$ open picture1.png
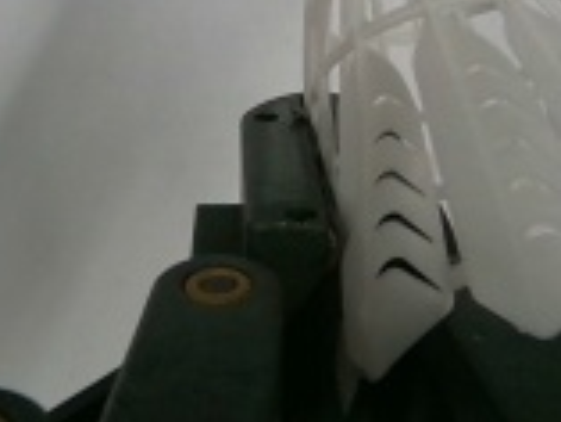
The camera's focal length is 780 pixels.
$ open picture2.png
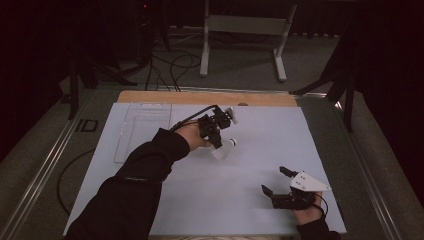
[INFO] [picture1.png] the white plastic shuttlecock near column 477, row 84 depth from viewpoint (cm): 8.3
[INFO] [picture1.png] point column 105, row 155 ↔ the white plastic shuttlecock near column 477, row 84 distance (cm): 15.4
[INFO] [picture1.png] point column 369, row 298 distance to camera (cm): 7.8
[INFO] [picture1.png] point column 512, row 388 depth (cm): 6.6
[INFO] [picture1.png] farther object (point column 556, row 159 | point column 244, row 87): point column 244, row 87
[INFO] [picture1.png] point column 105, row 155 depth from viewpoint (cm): 22.0
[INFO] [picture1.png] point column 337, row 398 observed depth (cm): 8.4
